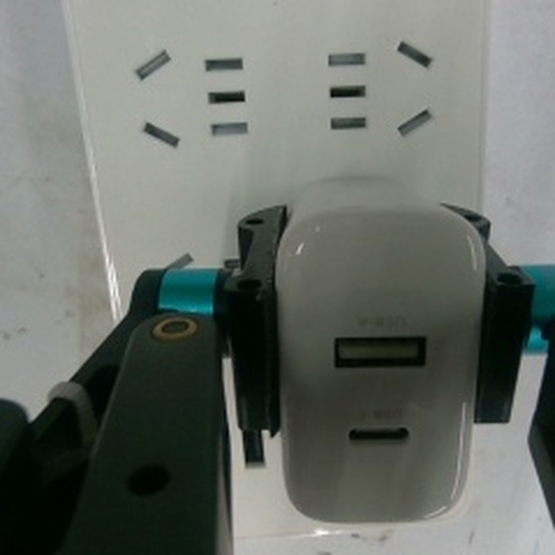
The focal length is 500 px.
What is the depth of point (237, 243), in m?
0.112
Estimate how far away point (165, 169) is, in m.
0.107
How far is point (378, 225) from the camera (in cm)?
6.9
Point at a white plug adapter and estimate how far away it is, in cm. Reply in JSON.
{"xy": [382, 255], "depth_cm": 7.0}
